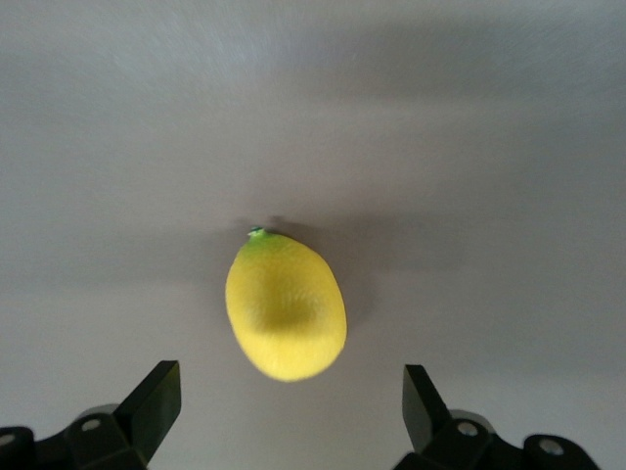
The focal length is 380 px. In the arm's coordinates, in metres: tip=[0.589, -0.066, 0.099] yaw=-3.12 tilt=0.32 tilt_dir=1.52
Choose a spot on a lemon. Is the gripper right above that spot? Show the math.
Lemon: pixel (287, 307)
Going straight down, the gripper lands at: (297, 330)
Error right in the picture ~ -0.006 m
Error up in the picture ~ 0.011 m
Picture right, in the arm's axes = (cos(yaw), sin(yaw)) = (cos(-3.12), sin(-3.12)) = (-1.000, -0.022)
Picture up, in the arm's axes = (-sin(yaw), cos(yaw)) = (0.022, -1.000)
Move = error right * picture right + error up * picture up = -0.006 * (-1.000, -0.022) + 0.011 * (0.022, -1.000) = (0.006, -0.011) m
Goal = tip + move = (0.589, -0.066) + (0.006, -0.011) = (0.595, -0.077) m
Length of the move = sqrt(0.006**2 + (-0.011)**2) = 0.013 m
Lined up (within 0.02 m)? 0.013 < 0.02, so yes
